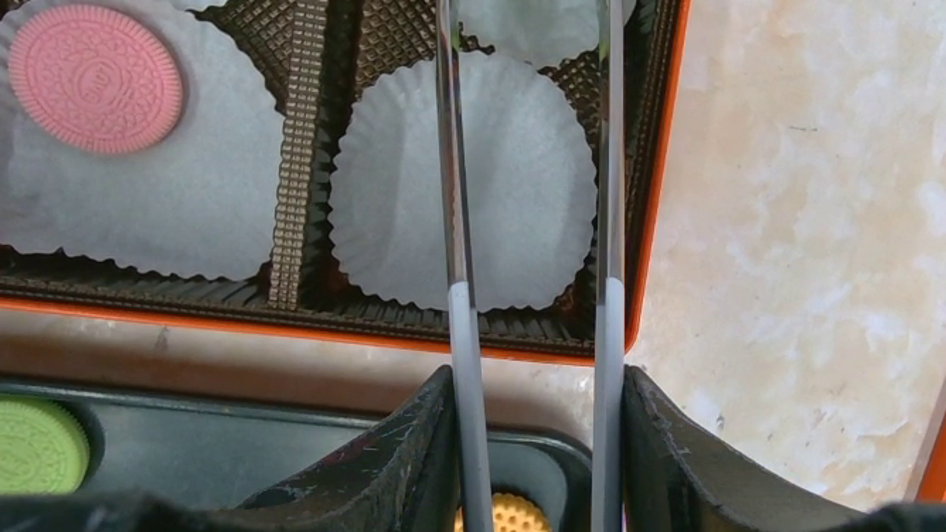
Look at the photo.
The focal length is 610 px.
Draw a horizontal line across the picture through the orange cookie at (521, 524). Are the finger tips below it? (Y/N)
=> N.
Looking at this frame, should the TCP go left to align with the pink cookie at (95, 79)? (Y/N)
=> Y
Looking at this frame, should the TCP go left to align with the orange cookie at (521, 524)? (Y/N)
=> Y
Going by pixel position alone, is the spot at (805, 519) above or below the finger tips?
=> Below.
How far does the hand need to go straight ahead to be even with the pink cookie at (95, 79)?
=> Roughly 9 cm.
